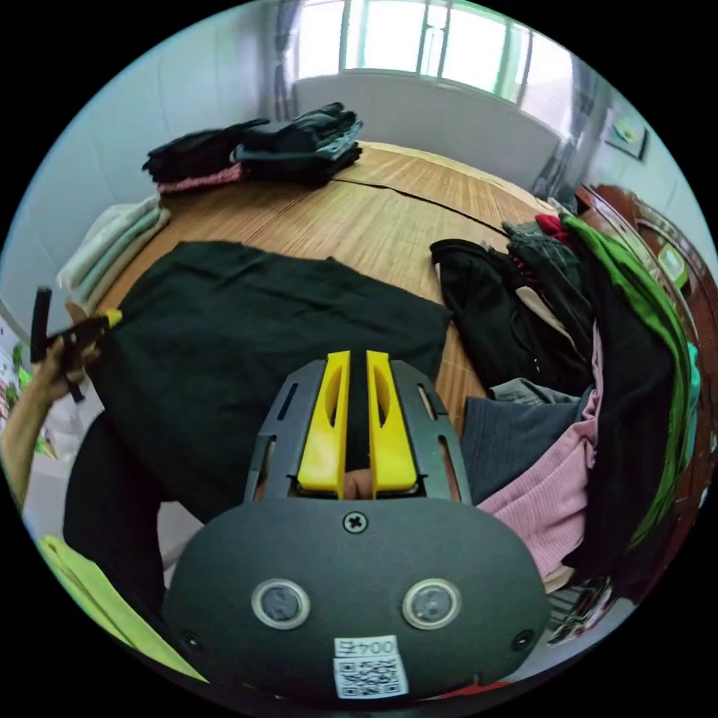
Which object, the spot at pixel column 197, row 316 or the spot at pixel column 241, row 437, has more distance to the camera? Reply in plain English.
The spot at pixel column 197, row 316.
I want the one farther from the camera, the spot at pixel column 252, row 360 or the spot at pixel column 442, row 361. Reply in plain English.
The more distant is the spot at pixel column 442, row 361.
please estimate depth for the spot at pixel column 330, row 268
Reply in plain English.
That's 309mm.
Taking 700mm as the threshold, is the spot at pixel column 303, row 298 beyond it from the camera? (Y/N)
N
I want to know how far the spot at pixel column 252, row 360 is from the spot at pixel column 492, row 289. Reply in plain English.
Close to 402mm.
